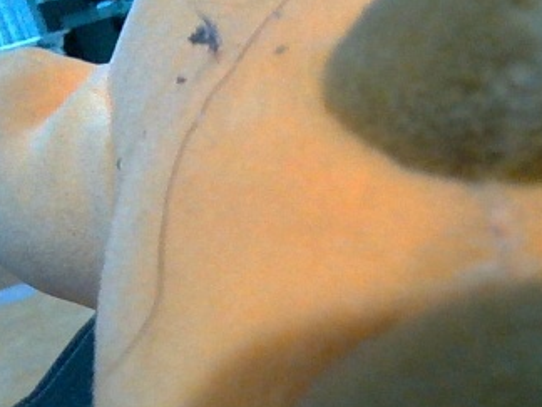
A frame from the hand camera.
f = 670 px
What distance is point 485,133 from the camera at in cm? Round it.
8 centimeters
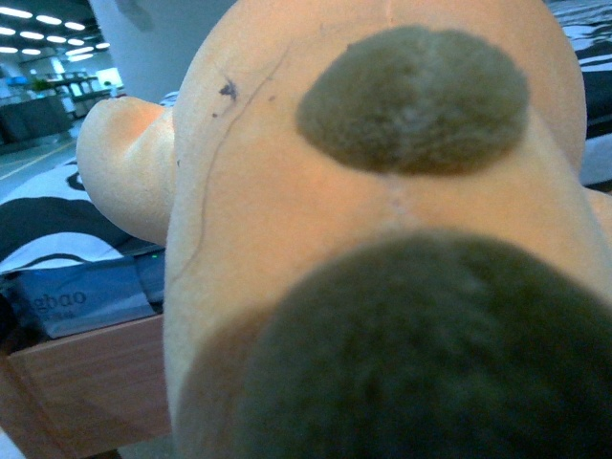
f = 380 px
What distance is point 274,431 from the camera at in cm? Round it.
7 centimeters
